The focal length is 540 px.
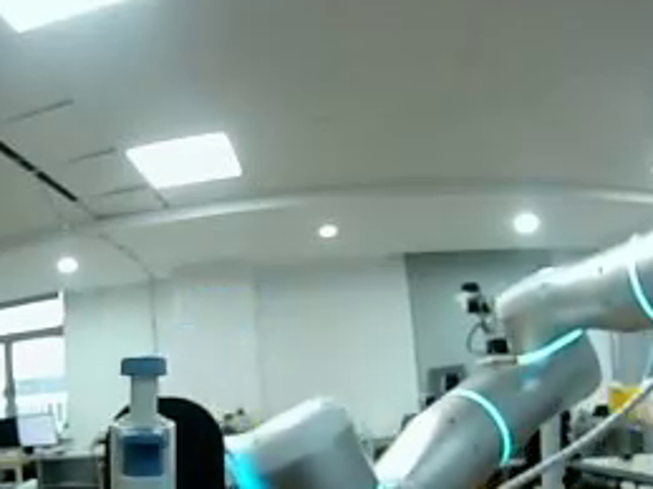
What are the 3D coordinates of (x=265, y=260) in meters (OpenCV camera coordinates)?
(-0.609, 0.167, 5.438)

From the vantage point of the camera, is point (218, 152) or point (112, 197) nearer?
point (218, 152)

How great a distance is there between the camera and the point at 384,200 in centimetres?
409.1

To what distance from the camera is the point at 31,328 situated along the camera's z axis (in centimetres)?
517.9

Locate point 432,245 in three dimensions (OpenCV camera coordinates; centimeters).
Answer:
(108.6, -2.1, 548.0)

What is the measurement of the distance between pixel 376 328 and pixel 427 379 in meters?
0.722

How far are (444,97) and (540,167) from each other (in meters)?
1.328

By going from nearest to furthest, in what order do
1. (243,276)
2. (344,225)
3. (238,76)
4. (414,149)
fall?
(238,76) < (414,149) < (344,225) < (243,276)

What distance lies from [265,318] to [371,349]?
1.109 metres

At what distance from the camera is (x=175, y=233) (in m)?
4.243

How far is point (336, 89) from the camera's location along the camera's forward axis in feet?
8.988

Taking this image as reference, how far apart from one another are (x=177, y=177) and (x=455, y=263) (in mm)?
3319

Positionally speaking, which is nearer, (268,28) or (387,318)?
(268,28)

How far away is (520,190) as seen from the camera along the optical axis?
4092 mm

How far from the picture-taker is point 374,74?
2.626 meters

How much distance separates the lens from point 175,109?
2.670m

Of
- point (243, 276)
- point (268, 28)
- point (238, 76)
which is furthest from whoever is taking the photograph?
point (243, 276)

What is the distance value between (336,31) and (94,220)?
253.8 cm

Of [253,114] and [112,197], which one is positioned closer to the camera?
[253,114]

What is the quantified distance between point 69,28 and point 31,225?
2347 millimetres

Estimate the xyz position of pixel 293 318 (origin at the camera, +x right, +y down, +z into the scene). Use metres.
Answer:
(-0.329, 0.751, 5.362)

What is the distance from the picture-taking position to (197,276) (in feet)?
17.701

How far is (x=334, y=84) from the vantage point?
8.837ft
